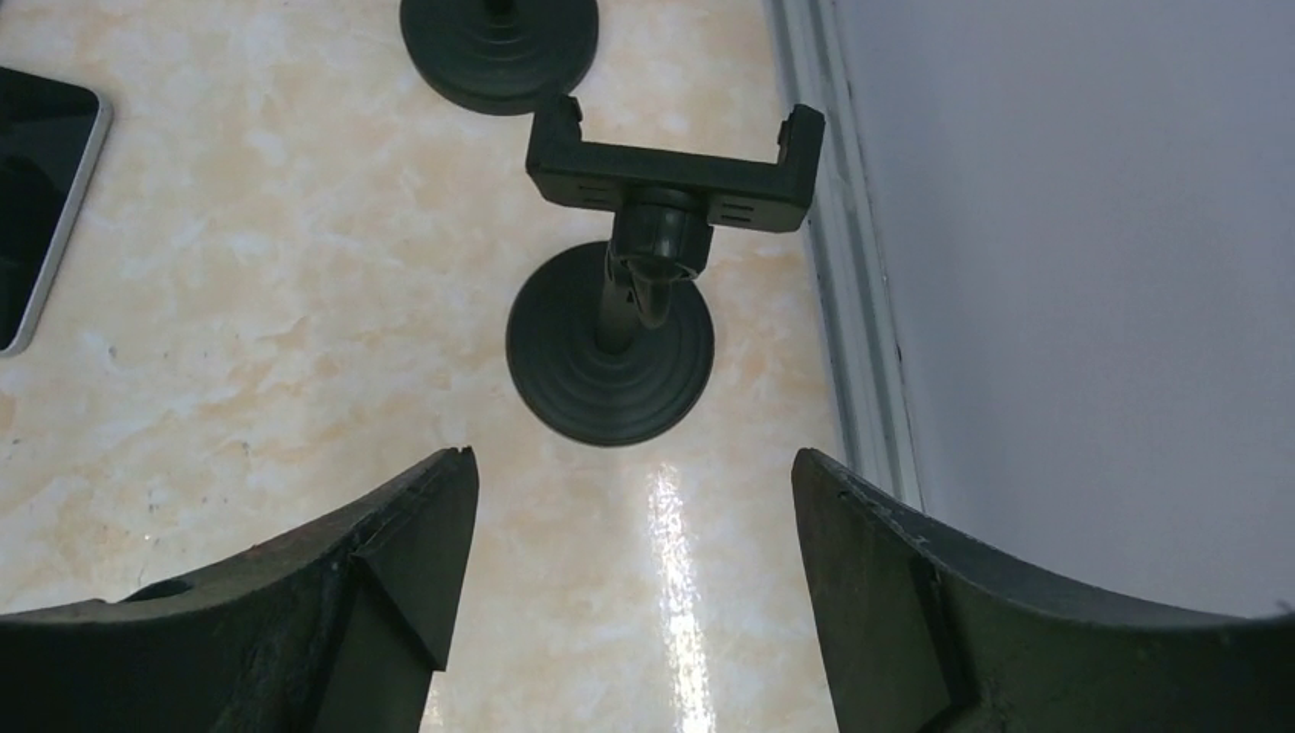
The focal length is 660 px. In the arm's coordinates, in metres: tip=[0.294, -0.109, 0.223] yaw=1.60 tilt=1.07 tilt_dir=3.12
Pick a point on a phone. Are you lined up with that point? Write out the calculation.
Phone: at (55, 115)
Going straight down, the gripper lands at: (595, 487)
Offset right in the image ~ -0.287 m
Offset up in the image ~ 0.188 m
Image right, in the arm's axes = (cos(yaw), sin(yaw)) = (cos(1.60), sin(1.60)) = (-0.029, 1.000)
Image up, in the arm's axes = (-sin(yaw), cos(yaw)) = (-1.000, -0.029)
Move = offset right * image right + offset up * image up = -0.287 * (-0.029, 1.000) + 0.188 * (-1.000, -0.029) = (-0.180, -0.292) m
Goal = tip + move = (0.294, -0.109) + (-0.180, -0.292) = (0.114, -0.401) m
Length of the move = sqrt((-0.180)**2 + (-0.292)**2) = 0.343 m
Lined up (within 0.02 m)? 0.343 >= 0.02, so no
